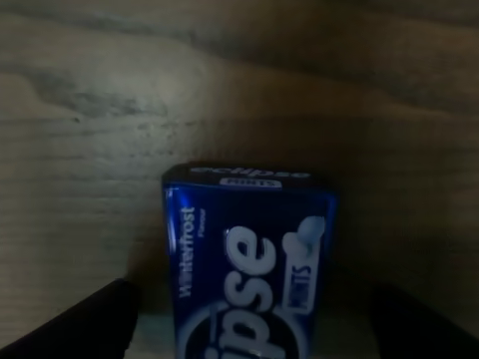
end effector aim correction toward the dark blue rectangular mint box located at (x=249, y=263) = Left: 0.001 metres, up: 0.028 metres
